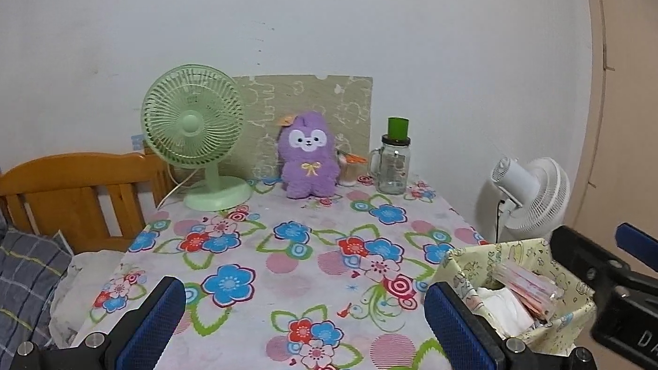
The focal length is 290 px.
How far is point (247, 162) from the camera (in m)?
0.79
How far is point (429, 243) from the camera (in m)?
0.50
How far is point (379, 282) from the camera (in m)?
0.41
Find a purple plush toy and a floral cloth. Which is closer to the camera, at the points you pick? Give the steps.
Purple plush toy: pixel (306, 141), depth ~ 68.0 cm
Floral cloth: pixel (304, 361), depth ~ 29.4 cm
Depths: 29.4 < 68.0
Closer: floral cloth
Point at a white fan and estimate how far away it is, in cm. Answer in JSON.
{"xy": [538, 189], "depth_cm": 67.0}
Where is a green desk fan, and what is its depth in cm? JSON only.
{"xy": [192, 109], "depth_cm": 49.5}
